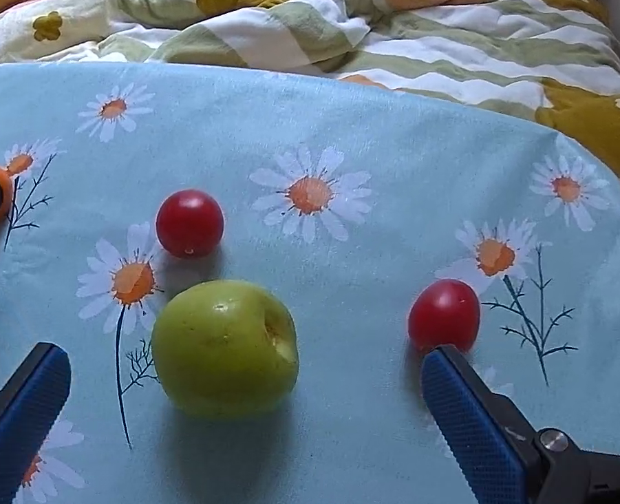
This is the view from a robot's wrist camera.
(1) Is the spot at 188,340 nearer to the camera than the spot at 23,102, or the other way round?
Solution: the spot at 188,340
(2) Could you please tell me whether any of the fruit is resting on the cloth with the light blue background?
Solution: Yes, there is fruit resting on the light blue cloth.
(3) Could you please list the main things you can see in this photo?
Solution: A green apple, two small red tomatoes, a floral-covered table, rumpled bedding and gripper fingers
(4) Estimate the extra distance from the camera to the spot at 134,82 compared with the spot at 572,163. In centimetres, please. Round it.
Solution: about 4 centimeters
(5) distance camera the spot at 83,158
In centimetres, please. Round it.
Solution: about 23 centimeters
(6) Depth reading at the green apple @ 225,349 (centimetres)? Round it.
Solution: about 13 centimeters
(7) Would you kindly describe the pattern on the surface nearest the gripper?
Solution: White daisies with orange centres
